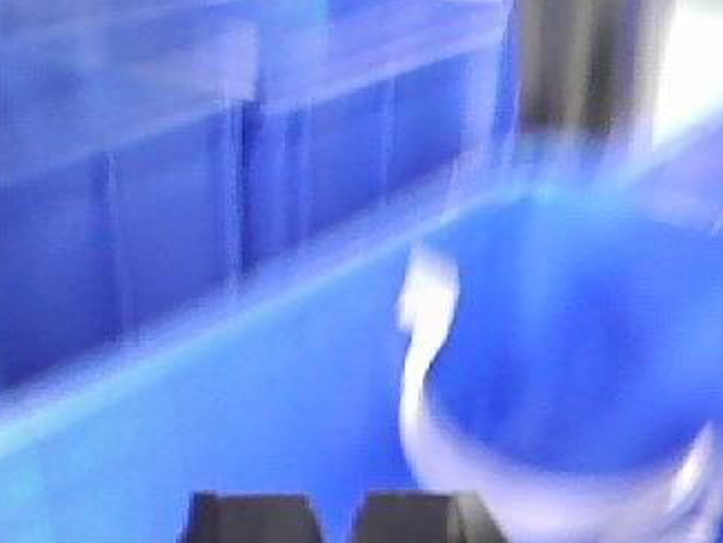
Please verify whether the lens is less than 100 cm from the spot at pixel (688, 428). Yes.
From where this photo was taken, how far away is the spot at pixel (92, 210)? 65.9 cm.
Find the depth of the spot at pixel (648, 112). 84.8 cm.
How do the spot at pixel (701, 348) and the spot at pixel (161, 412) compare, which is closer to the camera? The spot at pixel (161, 412).
